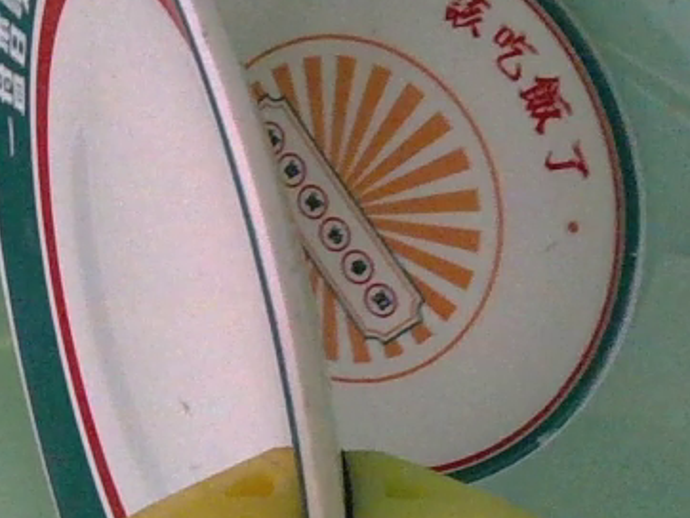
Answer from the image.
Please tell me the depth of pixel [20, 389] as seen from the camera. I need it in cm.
The camera is 24.6 centimetres from pixel [20, 389].
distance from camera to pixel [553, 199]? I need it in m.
That's 0.201 metres.
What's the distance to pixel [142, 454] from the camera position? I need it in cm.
18.2 centimetres from the camera.
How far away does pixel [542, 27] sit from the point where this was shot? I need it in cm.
The camera is 18.7 centimetres from pixel [542, 27].
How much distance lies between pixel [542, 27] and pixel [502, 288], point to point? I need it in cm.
Straight line: 7.3 centimetres.
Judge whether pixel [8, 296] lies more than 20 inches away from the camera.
No.
